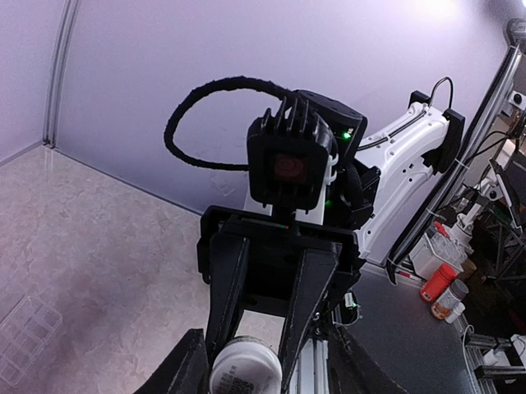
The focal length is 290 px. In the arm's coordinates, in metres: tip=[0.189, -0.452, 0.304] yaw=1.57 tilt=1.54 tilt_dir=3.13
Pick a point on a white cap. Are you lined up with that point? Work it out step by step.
White cap: at (247, 364)
Going straight down, the gripper lands at: (261, 348)
Error right in the picture ≈ -0.005 m
Error up in the picture ≈ -0.007 m
Picture right, in the arm's axes = (cos(yaw), sin(yaw)) = (cos(1.57), sin(1.57)) = (0.001, 1.000)
Picture up, in the arm's axes = (-sin(yaw), cos(yaw)) = (-1.000, 0.001)
Move = error right * picture right + error up * picture up = -0.005 * (0.001, 1.000) + (-0.007) * (-1.000, 0.001) = (0.007, -0.005) m
Goal = tip + move = (0.189, -0.452) + (0.007, -0.005) = (0.196, -0.457) m
Length of the move = sqrt(0.007^2 + (-0.005)^2) = 0.009 m
Lined up (within 0.02 m)? 0.009 < 0.02, so yes
